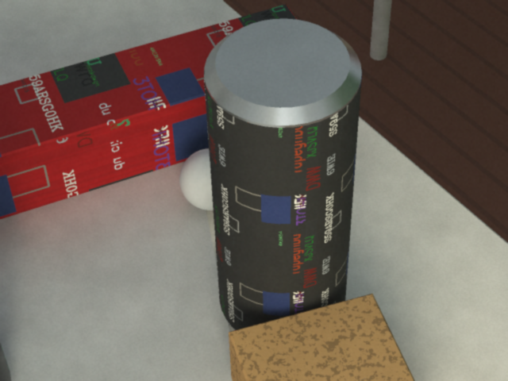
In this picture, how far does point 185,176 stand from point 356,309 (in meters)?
0.108

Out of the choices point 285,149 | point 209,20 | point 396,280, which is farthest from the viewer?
point 209,20

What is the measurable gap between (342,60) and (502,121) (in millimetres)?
1406

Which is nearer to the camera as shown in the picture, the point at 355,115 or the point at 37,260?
the point at 355,115

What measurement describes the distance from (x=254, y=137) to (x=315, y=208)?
4.1 cm

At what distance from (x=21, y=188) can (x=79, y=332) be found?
76 mm

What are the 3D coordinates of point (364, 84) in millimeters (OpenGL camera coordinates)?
(181, 173, -1786)

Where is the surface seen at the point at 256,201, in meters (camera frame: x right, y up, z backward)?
(0.001, -0.004, -0.380)

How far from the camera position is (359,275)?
0.474 metres

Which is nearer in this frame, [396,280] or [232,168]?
[232,168]

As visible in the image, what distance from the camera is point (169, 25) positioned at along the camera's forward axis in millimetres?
591

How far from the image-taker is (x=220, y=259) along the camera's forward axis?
16.80 inches

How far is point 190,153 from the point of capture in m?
0.517

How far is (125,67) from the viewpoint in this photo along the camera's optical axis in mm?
508

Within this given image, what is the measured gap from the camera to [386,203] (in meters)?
0.501

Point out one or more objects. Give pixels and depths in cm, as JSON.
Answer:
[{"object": "can", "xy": [282, 167], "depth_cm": 36.4}]

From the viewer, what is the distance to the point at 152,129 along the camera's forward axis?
497 millimetres

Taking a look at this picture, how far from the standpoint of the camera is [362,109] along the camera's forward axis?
1.746 m
